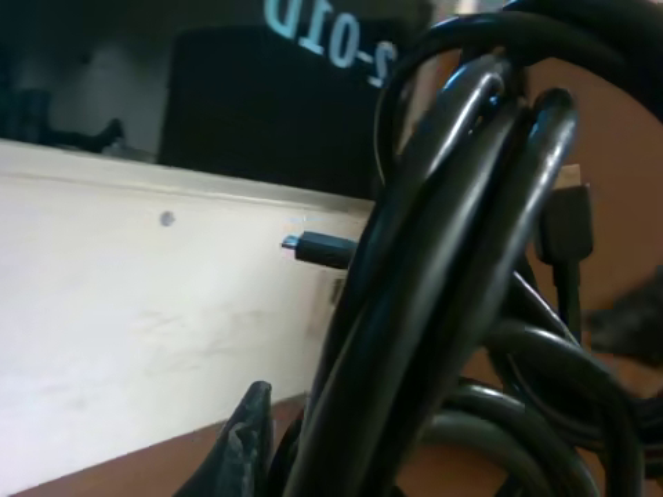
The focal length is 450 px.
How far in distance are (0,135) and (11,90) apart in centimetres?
4.7

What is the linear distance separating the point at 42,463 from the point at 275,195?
0.477 meters

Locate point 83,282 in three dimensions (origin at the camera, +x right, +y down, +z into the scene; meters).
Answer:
(-0.280, 0.038, 0.489)

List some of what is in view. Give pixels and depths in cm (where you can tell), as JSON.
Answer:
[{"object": "pale wall", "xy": [69, 276], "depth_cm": 47.5}, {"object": "thick black cables", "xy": [468, 262]}]

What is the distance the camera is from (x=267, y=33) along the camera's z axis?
649 millimetres

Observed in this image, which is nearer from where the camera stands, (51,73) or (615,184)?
(51,73)

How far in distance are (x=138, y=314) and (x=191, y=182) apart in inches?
7.20

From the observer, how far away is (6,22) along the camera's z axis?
40.8 cm

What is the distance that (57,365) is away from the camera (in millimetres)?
489

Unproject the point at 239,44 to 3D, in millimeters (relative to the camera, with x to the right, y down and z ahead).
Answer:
(-129, -285, 618)

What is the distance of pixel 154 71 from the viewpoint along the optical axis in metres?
0.534

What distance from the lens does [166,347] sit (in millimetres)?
603

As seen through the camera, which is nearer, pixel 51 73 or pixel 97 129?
pixel 51 73

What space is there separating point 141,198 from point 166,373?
255 millimetres

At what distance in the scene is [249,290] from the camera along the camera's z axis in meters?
0.698

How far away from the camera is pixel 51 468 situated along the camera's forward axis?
1.699 ft

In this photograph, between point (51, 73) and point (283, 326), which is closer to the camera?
point (51, 73)

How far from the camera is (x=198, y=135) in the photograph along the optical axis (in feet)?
1.989
